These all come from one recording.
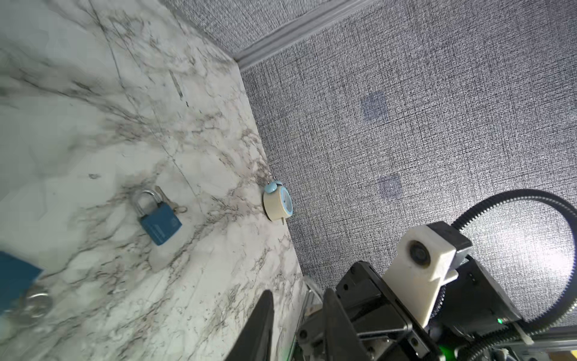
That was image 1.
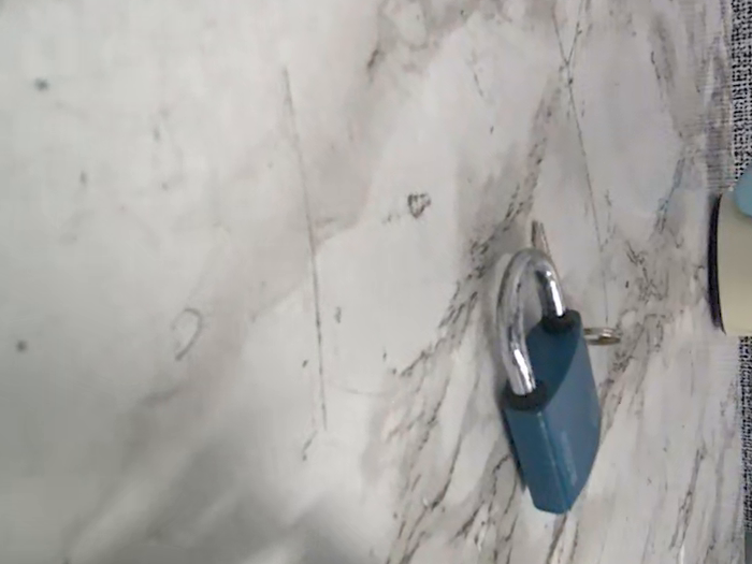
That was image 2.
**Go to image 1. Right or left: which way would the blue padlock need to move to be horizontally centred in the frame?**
right

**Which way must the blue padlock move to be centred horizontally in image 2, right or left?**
left

